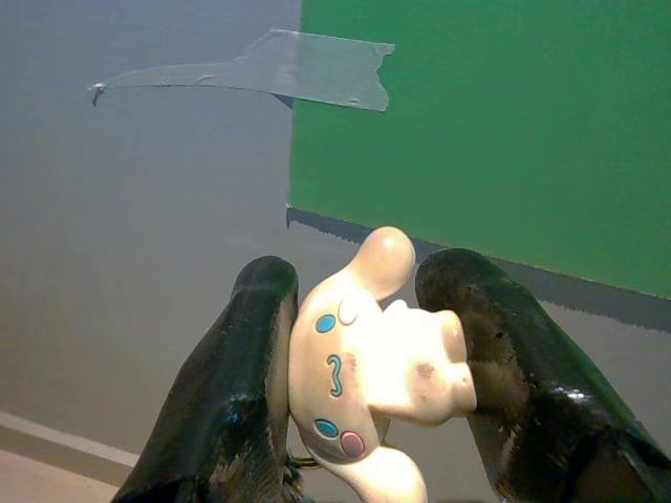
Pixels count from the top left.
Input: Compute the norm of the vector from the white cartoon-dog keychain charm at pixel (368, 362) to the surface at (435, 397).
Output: Roughly 1.3 cm.
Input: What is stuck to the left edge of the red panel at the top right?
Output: The panel is green; clear tape.
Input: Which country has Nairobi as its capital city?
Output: Nairobi is the capital of Kenya.
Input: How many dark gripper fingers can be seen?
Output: There are two dark gripper fingers.
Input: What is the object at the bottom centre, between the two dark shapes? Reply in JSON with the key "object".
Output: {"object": "white cartoon figure charm"}
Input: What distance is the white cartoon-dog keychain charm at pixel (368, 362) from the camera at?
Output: Roughly 7.6 cm.
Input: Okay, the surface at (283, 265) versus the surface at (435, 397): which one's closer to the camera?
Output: The surface at (435, 397).
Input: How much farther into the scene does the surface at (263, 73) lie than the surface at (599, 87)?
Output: Roughly 5.7 cm.
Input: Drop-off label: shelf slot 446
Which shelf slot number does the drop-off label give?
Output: The drop-off label gives shelf slot 446.
